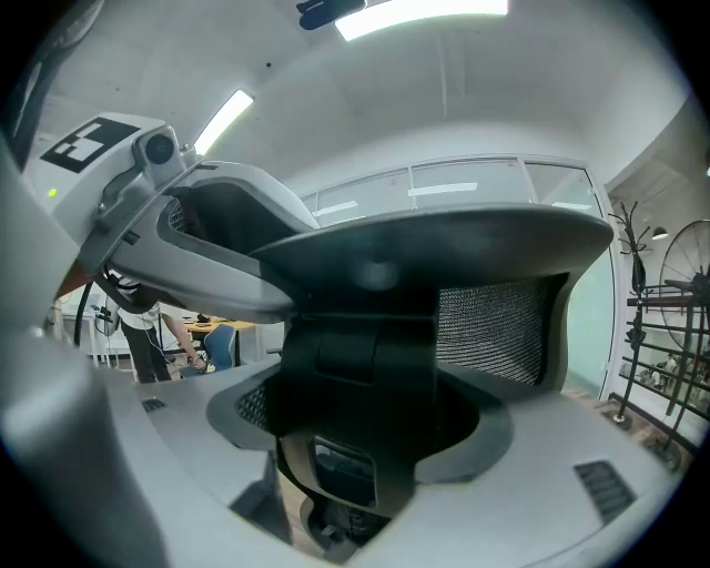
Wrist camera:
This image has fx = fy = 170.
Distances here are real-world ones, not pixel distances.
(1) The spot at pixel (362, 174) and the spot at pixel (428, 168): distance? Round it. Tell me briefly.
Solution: Best guess: 0.7 meters.
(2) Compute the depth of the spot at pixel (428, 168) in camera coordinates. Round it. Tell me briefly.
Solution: 1.4 meters, roughly.
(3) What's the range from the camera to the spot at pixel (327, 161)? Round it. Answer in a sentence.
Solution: The depth is 1.8 meters.
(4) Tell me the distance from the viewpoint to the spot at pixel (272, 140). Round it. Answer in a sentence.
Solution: The spot at pixel (272, 140) sits about 2.1 meters away.
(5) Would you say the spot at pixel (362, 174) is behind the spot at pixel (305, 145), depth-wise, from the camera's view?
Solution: no
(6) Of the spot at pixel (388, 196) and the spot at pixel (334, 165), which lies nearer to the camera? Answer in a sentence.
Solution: It looks like the spot at pixel (388, 196) is nearer.
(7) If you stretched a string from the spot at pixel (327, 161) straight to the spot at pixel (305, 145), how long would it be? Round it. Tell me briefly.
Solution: Just about 0.6 meters.
